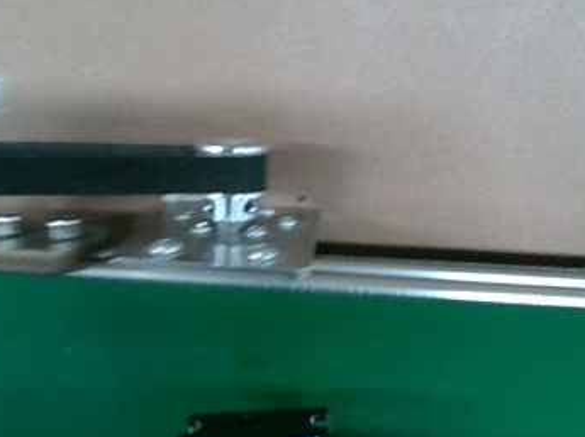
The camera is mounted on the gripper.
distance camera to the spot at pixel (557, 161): 21.1 centimeters.
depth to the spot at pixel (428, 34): 20.4 centimeters.
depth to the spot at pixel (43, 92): 21.5 centimeters.
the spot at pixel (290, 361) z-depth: 15.8 centimeters.
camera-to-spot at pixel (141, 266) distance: 15.7 centimeters.
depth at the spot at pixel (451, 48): 20.4 centimeters.
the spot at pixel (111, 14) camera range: 20.8 centimeters.
